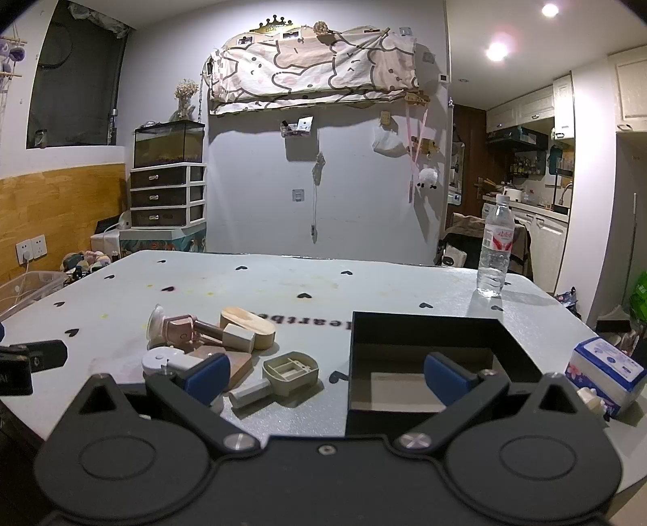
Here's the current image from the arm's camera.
| the surface at (335, 213) camera distance | 1.339 metres |
| nearer to lens (the surface at (140, 101) / the surface at (361, 375)) | The surface at (361, 375) |
| Euclidean distance the surface at (140, 101) to the surface at (379, 288) | 1.614 metres |
| proximity winner the surface at (379, 288) vs the surface at (554, 160) | The surface at (379, 288) |
| the surface at (109, 194) distance to camera | 1.235 metres |
| depth reading for the surface at (343, 37) | 1.032 metres |
